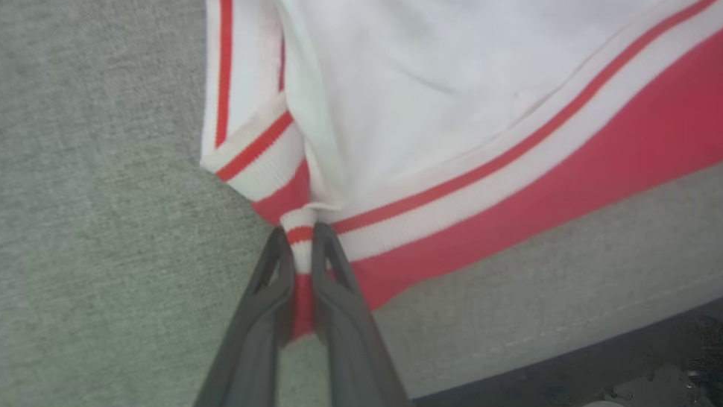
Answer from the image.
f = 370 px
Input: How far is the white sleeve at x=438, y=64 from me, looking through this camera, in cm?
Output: Depth: 10.6 centimeters.
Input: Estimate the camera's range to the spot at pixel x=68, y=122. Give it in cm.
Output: 8.9 centimeters from the camera.
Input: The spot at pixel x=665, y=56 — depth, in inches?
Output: Roughly 4.5 inches from the viewpoint.
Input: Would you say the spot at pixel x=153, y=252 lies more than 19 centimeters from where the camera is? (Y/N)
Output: N
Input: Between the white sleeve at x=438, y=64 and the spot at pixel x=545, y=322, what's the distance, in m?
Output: Around 0.088 meters.
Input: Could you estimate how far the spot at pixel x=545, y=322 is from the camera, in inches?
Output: Roughly 4.9 inches.
